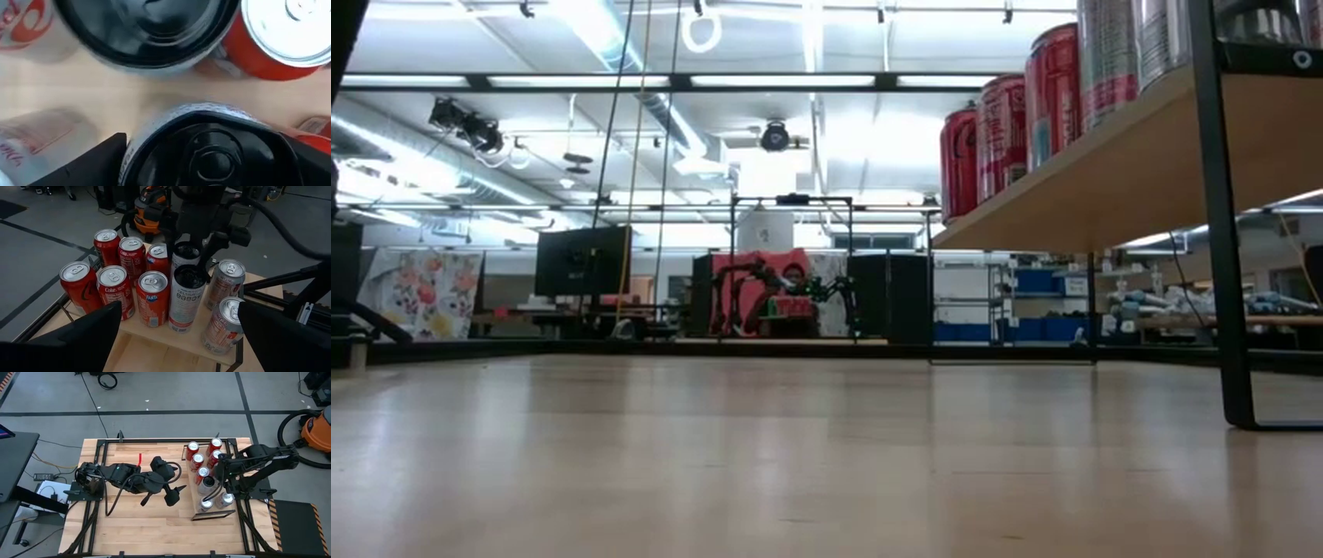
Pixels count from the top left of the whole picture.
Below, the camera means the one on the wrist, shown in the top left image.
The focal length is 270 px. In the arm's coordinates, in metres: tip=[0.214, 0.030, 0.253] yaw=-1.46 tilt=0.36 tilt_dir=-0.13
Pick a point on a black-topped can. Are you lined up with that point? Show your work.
Black-topped can: pixel (198, 182)
Where the gripper would land: (202, 142)
Error right in the picture ≈ -0.007 m
Error up in the picture ≈ -0.006 m
Picture right, in the arm's axes = (cos(yaw), sin(yaw)) = (cos(-1.46), sin(-1.46)) = (0.111, -0.994)
Picture up, in the arm's axes = (-sin(yaw), cos(yaw)) = (0.994, 0.111)
Move = error right × picture right + error up × picture up = -0.007 × (0.111, -0.994) + (-0.006) × (0.994, 0.111) = (-0.007, 0.006) m
Goal = tip + move = (0.214, 0.030) + (-0.007, 0.006) = (0.207, 0.036) m
Length of the move = √((-0.007)² + 0.006²) = 0.009 m
Lined up (within 0.02 m)? 0.009 < 0.02, so yes
